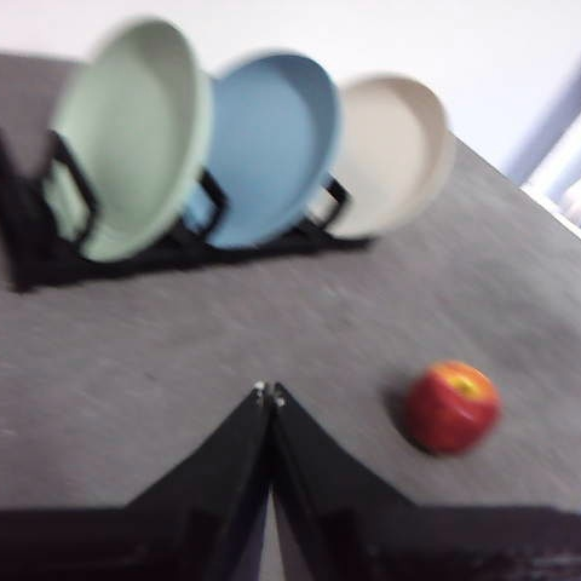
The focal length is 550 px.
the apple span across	0.077 m
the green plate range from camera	0.473 m
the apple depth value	0.418 m
